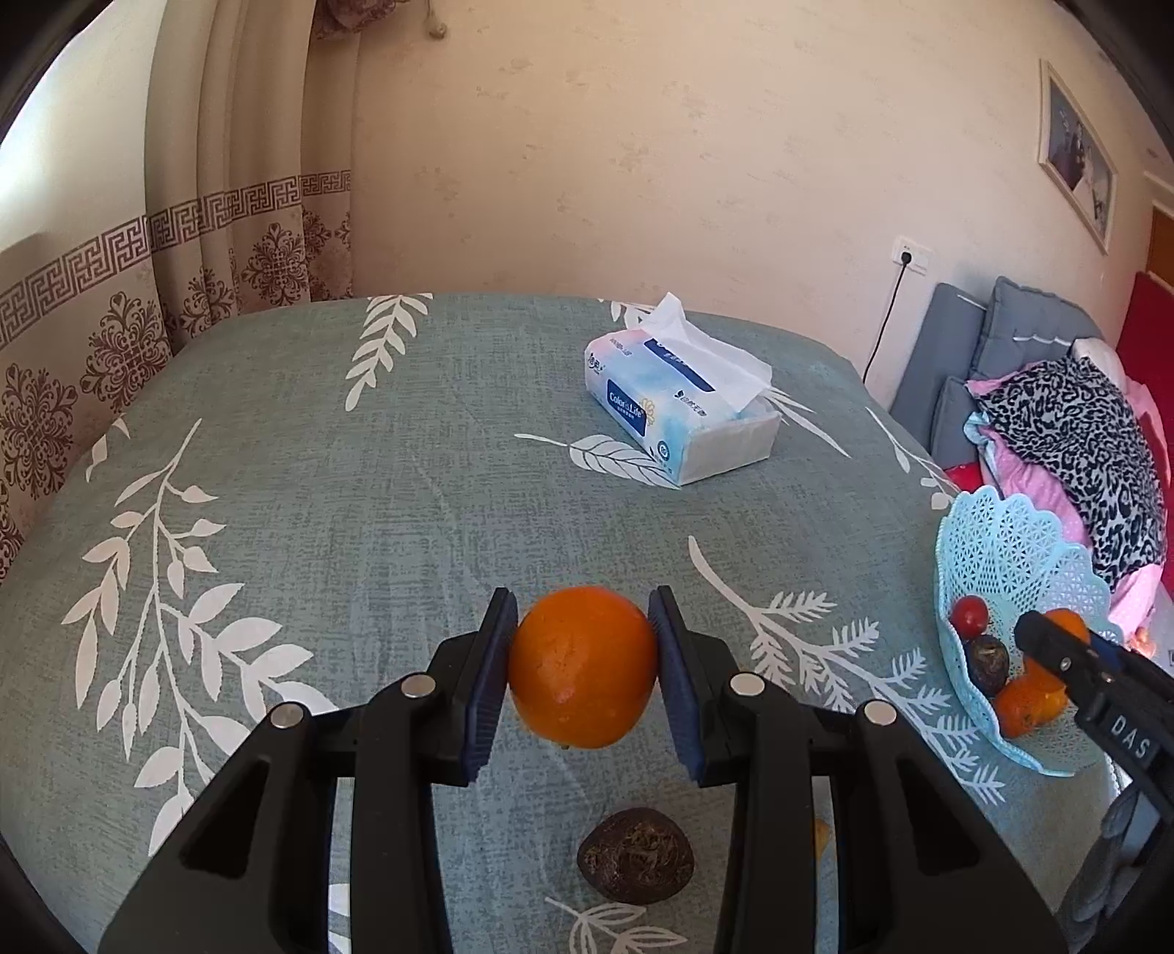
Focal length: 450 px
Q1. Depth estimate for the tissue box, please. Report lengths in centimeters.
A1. About 27.3 centimetres

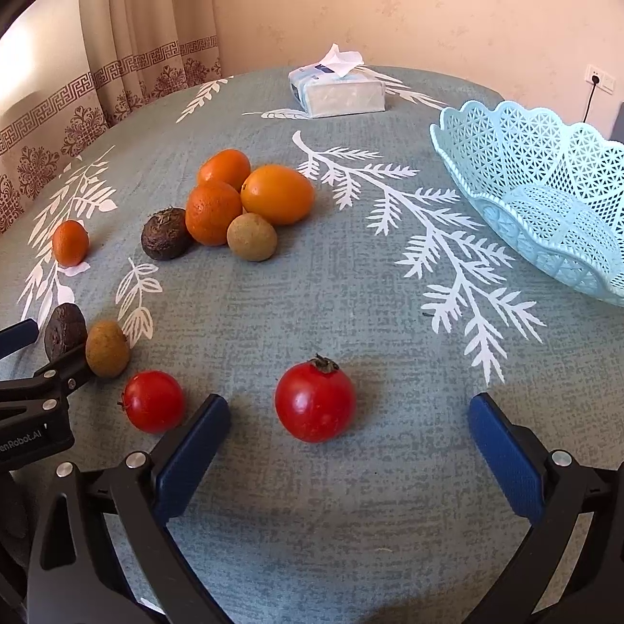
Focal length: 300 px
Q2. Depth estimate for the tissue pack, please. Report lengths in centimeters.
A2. About 25.1 centimetres

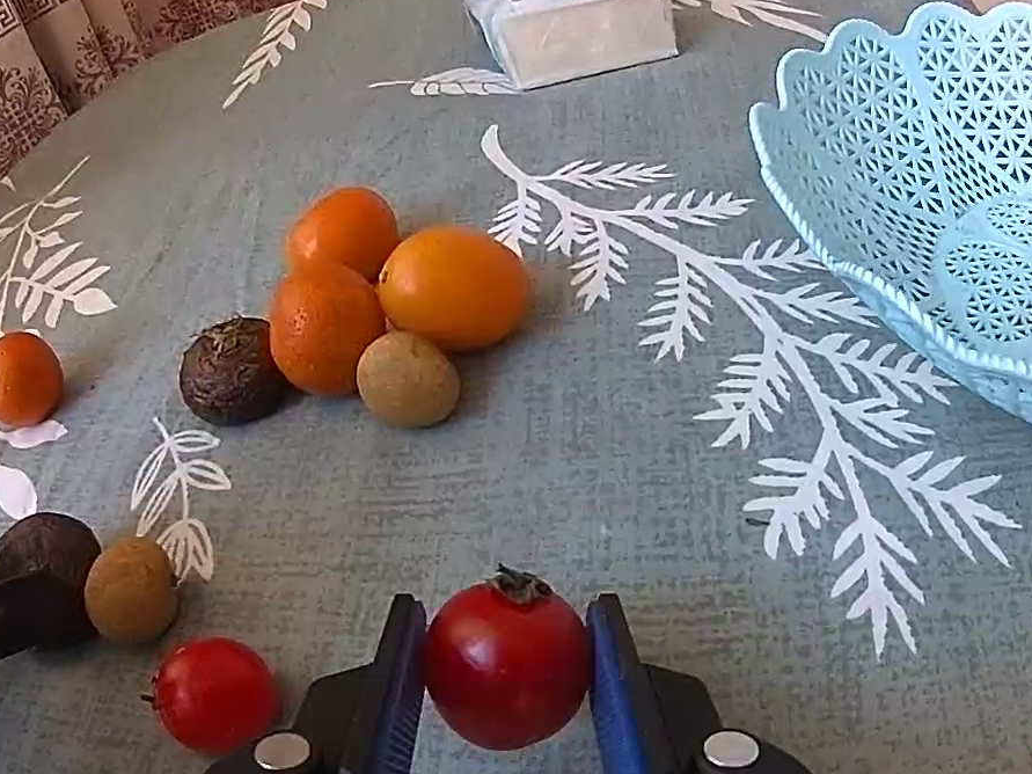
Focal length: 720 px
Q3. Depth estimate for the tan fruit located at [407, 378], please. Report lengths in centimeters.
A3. About 18.7 centimetres

